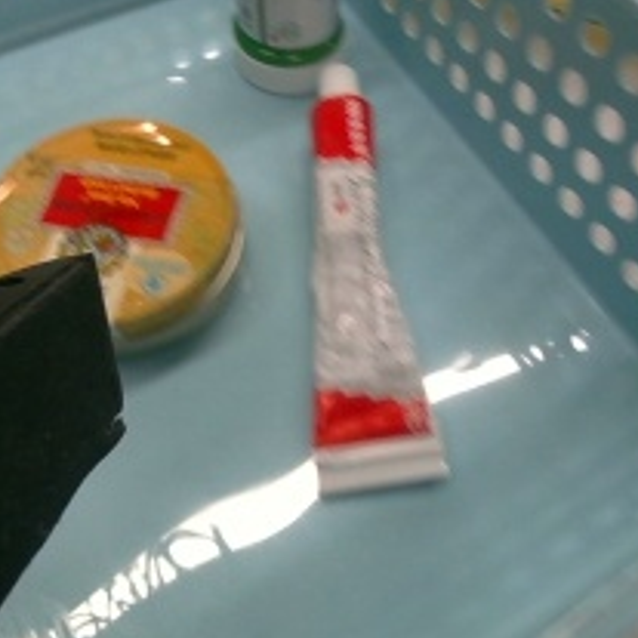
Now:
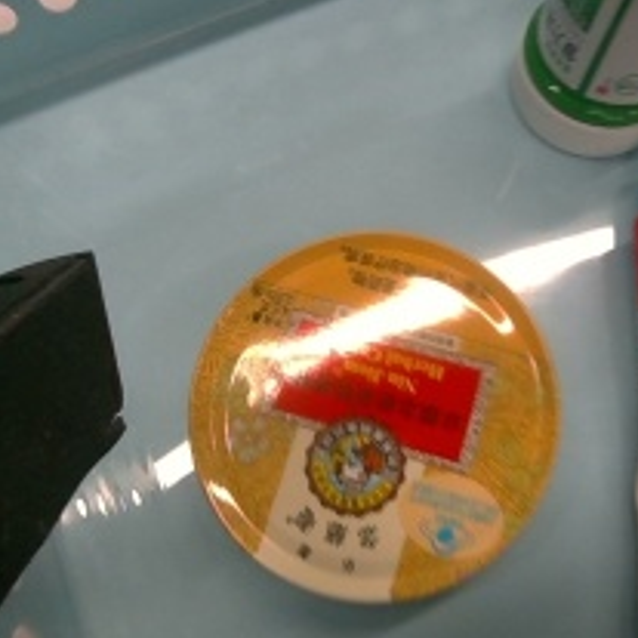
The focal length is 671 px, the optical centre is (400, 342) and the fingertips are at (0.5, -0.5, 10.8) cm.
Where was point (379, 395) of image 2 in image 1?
[112, 210]
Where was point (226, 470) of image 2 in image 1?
[1, 260]
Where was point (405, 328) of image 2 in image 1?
[132, 171]
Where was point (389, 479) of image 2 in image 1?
[117, 256]
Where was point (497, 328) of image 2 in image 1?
[195, 166]
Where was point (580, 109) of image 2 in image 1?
[273, 57]
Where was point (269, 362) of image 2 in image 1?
[37, 197]
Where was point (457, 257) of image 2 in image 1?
[170, 129]
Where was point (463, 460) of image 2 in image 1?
[167, 241]
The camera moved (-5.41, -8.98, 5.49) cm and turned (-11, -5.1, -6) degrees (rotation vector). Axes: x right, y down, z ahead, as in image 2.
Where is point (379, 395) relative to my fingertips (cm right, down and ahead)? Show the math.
In image 1: (112, 210)
Lens distortion: small
Without the rotation = (112, 210) rotated by (11, 5.1, 6) degrees = (187, 48)
Disparity in y = 48 - 395 = -347 px
Pixels from centre = 48 - 342 = -294 px
Depth = (focal length * move down - pixels from centre * move ahead) / disparity = (671 * (-8.98) - (-294) * 5.49) / (-347) = (-6025.58 - (-1614.06)) / (-347) = -4411.52 / (-347) = 12.7 cm
Right of the camera = (x - centre x) * depth / focal length = (379 - 400) * 12.7 / 671 = -0.4 cm
Down from the camera = (y - centre y) * depth / focal length = (395 - 342) * 12.7 / 671 = 1.0 cm
Offset = (right, down, depth) - fingertips = (-0.4, 1.0, 12.7) - (0.5, -0.5, 10.8) = (-0.9, 1.5, 1.9) cm
Between the fingers? no
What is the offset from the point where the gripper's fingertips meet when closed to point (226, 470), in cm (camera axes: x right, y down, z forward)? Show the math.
In image 1: (1, 260)
Lens distortion: small
Without the rotation = (1, 260) rotated by (11, 5.1, 6) degrees = (79, 93)
Disparity in y = 93 - 470 = -377 px
Pixels from centre = 93 - 342 = -249 px
Depth = (focal length * move down - pixels from centre * move ahead) / disparity = (671 * (-8.98) - (-249) * 5.49) / (-377) = (-6025.58 - (-1367.01)) / (-377) = -4658.57 / (-377) = 12.4 cm
Right of the camera = (x - centre x) * depth / focal length = (226 - 400) * 12.4 / 671 = -3.2 cm
Down from the camera = (y - centre y) * depth / focal length = (470 - 342) * 12.4 / 671 = 2.4 cm
Offset = (right, down, depth) - fingertips = (-3.2, 2.4, 12.4) - (0.5, -0.5, 10.8) = (-3.7, 2.9, 1.6) cm
Between the fingers? no
